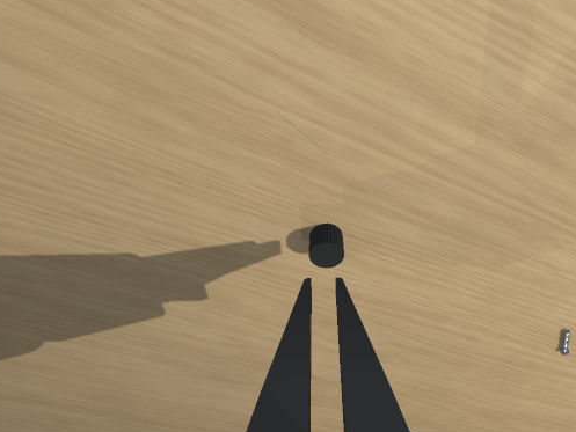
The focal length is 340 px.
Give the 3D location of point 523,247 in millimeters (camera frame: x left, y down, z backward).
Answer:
(-129, 17, -177)

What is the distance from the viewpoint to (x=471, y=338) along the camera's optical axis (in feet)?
0.75

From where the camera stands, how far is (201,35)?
12.7cm

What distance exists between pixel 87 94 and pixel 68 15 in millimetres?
29

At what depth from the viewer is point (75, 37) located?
0.13 metres

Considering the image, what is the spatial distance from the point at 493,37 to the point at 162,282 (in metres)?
0.21

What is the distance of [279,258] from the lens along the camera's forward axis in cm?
19.5

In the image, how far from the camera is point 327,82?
0.13 metres

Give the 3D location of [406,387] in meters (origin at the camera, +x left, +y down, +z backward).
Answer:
(-0.097, 0.138, -0.274)

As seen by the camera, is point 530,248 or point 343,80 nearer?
point 343,80

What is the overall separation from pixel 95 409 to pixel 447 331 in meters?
0.31

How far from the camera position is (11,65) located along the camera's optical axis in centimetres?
14.1

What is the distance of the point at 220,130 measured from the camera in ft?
0.49

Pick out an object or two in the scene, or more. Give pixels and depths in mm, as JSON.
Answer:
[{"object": "cap", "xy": [326, 246], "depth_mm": 166}, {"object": "bolt", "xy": [566, 343], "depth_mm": 221}]

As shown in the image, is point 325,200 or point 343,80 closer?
point 343,80

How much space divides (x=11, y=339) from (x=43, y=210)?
0.14 meters

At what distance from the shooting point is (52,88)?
0.14 m
